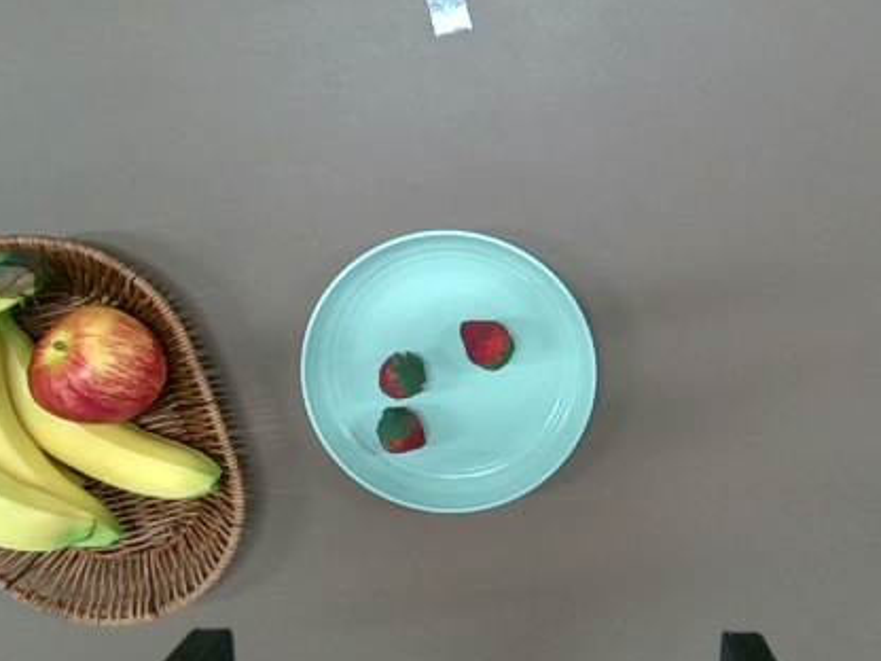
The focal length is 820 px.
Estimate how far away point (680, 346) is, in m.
0.574
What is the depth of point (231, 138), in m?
0.533
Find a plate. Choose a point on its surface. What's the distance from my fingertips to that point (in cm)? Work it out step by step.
Where the fingertips would meet: at (480, 650), depth ≈ 16.4 cm
Plate: at (378, 299), depth ≈ 55.6 cm
Ahead = object depth − fingertip depth = 55.6 − 16.4 = 39.2 cm
Right of the fingertips ≈ -9.4 cm
Down from the fingertips ≈ -8.9 cm
Total distance = √(ahead² + right² + down²) = √(39.2² + (-9.4)² + (-8.9)²) = 41.3 cm
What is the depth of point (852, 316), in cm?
57.1
